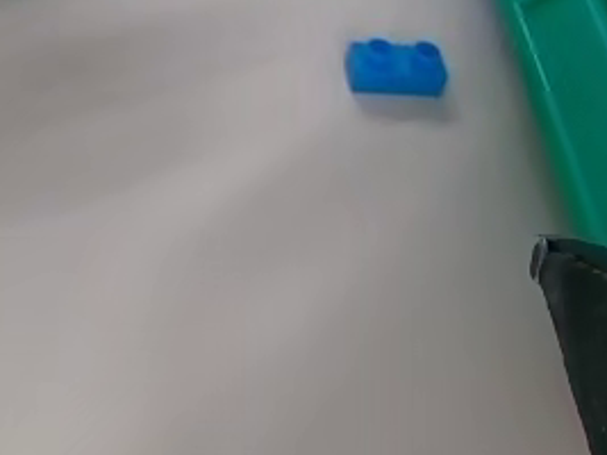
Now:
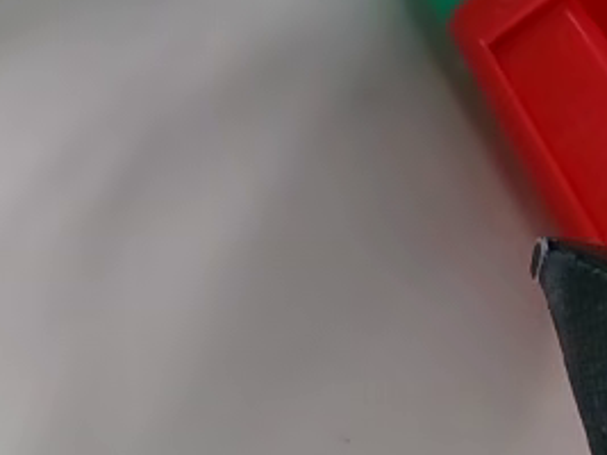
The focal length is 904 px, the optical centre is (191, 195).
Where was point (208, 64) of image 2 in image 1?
[352, 285]
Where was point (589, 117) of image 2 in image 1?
out of view
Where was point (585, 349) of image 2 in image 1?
on the gripper
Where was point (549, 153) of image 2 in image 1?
out of view
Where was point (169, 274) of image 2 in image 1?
out of view
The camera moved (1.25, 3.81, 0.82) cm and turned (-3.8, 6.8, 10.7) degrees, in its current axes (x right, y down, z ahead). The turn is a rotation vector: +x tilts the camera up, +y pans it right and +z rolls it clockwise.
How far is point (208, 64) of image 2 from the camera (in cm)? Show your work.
Same point in image 1: (352, 285)
Lens distortion: small
With the camera's turn undone = (352, 285) rotated by (3.8, -6.8, -10.7) degrees = (251, 203)
Parallax in y = 203 - 64 = 139 px
Pixels from centre = 203 - 195 = 8 px
Depth = (focal length * move down - pixels from centre * move ahead) / parallax = (904 * 3.81 - 8 * 0.82) / 139 = (3444.24 - 6.56) / 139 = 3437.68 / 139 = 24.7 cm
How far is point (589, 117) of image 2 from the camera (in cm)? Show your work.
Same point in image 1: out of view, so can't triangulate
Depth: about 19.3 cm
